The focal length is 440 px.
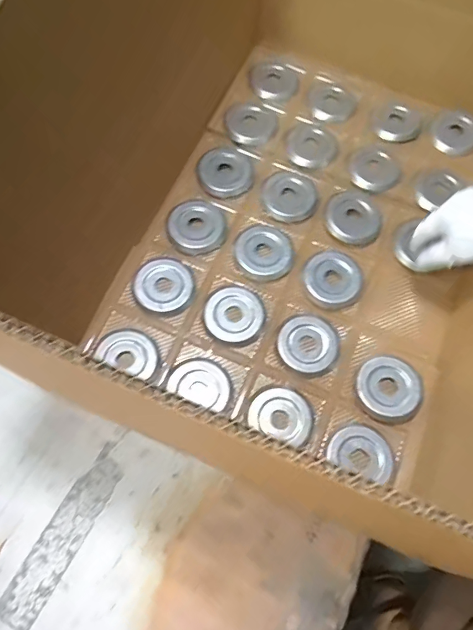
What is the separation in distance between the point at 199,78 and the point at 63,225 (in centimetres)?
39.6

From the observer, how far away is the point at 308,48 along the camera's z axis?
0.795m

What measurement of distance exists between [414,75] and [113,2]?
0.536 m

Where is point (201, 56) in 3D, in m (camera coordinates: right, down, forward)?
(-0.066, -0.482, 0.827)

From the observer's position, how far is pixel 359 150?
711 mm

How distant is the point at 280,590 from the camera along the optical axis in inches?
19.22

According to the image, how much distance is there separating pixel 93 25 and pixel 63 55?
72 millimetres

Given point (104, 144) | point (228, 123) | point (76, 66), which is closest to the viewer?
point (228, 123)

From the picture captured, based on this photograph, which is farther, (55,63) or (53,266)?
(53,266)

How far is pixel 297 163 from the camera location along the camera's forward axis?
696 millimetres

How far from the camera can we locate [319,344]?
0.566 m

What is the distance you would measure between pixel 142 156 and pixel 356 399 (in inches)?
25.82

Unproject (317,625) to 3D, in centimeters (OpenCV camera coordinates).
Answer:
(8.7, 33.4, 47.5)

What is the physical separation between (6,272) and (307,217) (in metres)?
0.583

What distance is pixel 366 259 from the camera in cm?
64.9

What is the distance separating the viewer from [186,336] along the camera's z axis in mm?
574

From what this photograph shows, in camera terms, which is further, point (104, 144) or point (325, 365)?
point (104, 144)

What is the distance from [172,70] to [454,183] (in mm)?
548

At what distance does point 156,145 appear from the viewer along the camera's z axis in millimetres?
905

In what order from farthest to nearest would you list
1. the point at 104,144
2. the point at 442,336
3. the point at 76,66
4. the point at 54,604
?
the point at 104,144 → the point at 76,66 → the point at 442,336 → the point at 54,604

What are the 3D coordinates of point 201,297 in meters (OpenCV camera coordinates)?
(-0.046, -0.024, 0.595)

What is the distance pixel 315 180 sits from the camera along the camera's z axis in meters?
0.692
